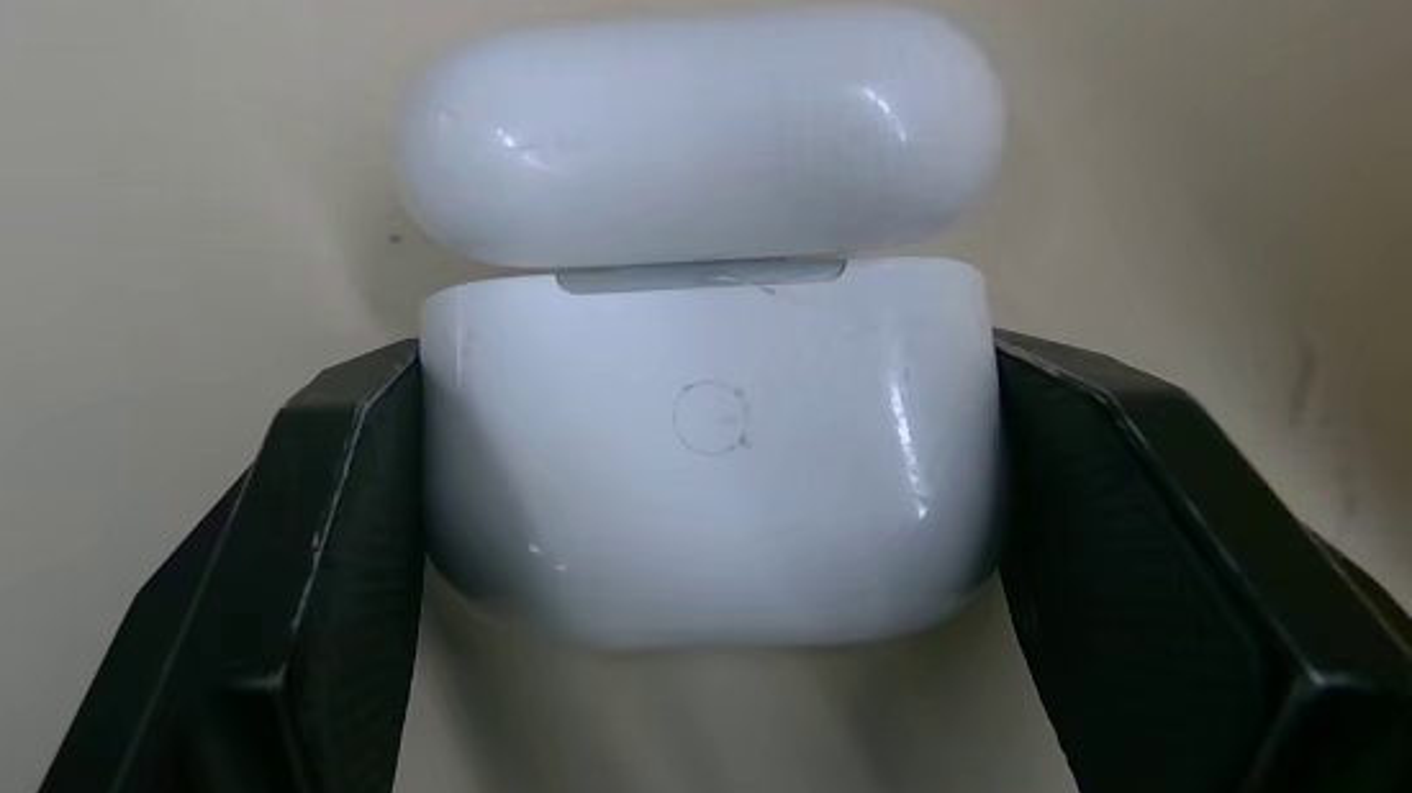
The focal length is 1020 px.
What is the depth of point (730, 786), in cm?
9.0
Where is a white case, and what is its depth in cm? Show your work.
Pixel: (707, 442)
Opposite edges: (699, 18), (712, 644)
Apparent span = sqrt((712 - 699)^2 + (644 - 18)^2) = 626 px
Real span: about 5.0 cm
Distance = focal length * real span / apparent span = 1020 * 5.0 / 626 = 8.1 cm
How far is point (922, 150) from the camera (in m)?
0.077
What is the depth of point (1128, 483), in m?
0.068
